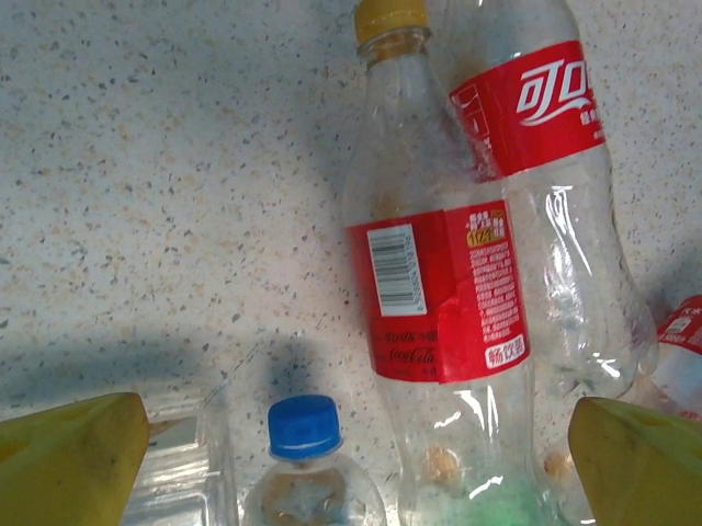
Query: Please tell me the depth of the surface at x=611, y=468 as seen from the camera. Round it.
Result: Somewhere near 8 centimetres.
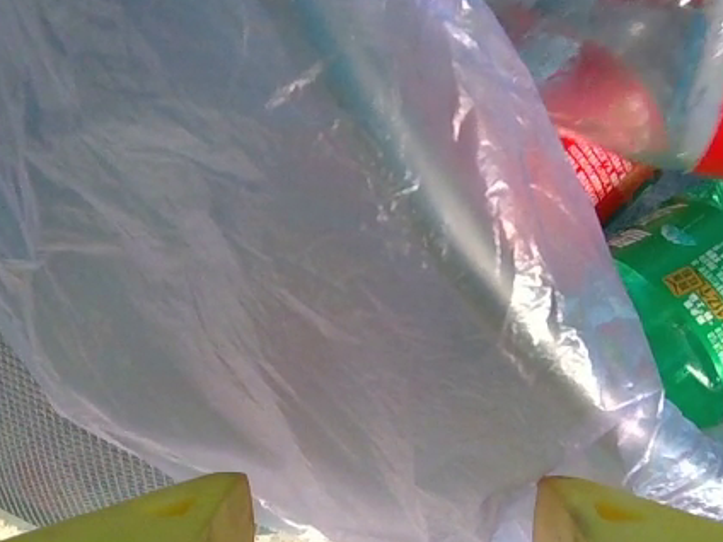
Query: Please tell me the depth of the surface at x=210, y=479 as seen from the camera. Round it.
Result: Somewhere near 9 centimetres.
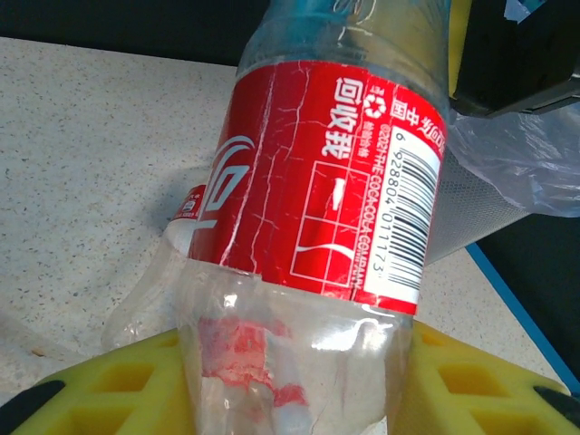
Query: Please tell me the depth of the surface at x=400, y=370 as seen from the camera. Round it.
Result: Somewhere near 7 centimetres.
